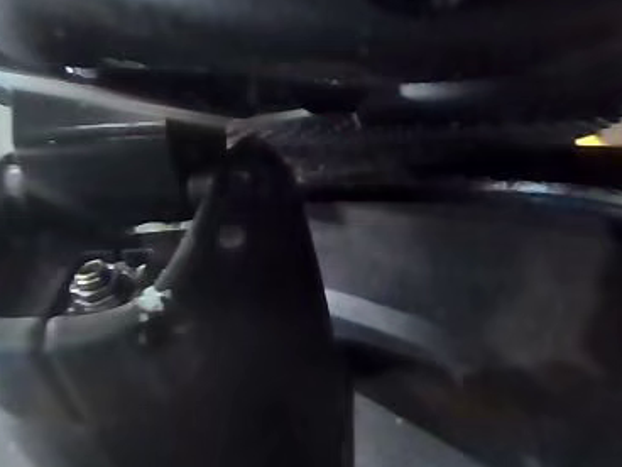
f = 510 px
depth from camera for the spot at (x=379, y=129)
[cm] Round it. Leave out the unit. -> 8
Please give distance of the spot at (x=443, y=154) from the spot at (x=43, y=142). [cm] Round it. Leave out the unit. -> 6
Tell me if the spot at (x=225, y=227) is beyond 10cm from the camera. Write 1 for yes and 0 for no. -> 0
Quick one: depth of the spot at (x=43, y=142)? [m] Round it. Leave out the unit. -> 0.07
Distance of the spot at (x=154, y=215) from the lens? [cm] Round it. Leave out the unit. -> 7
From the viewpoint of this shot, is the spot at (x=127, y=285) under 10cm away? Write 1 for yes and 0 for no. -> 1
